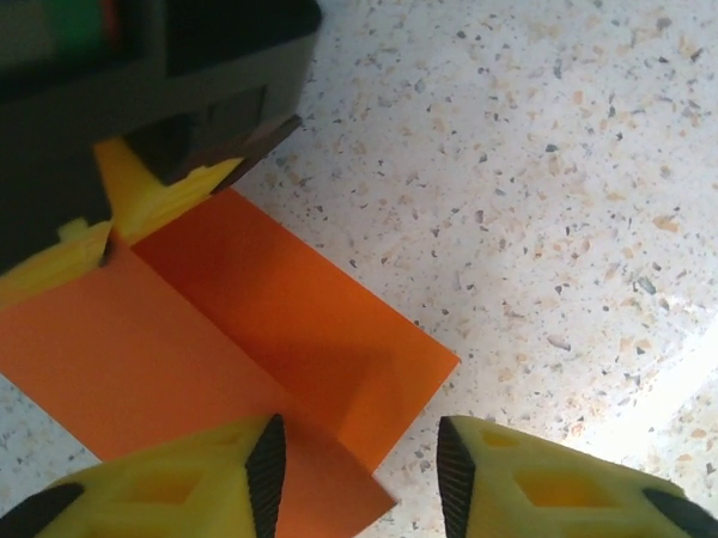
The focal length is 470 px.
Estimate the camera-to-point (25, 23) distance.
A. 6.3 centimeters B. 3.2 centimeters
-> B. 3.2 centimeters
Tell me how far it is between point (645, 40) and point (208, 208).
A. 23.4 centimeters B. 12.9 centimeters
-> B. 12.9 centimeters
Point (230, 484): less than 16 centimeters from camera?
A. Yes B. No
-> A. Yes
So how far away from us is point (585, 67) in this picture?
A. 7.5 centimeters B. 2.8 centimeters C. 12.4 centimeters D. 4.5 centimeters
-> C. 12.4 centimeters
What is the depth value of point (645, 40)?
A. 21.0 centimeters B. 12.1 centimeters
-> B. 12.1 centimeters
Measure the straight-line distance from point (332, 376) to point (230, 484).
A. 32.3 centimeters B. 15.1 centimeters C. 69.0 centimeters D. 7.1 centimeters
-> D. 7.1 centimeters
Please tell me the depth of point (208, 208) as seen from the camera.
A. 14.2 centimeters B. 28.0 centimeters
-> A. 14.2 centimeters
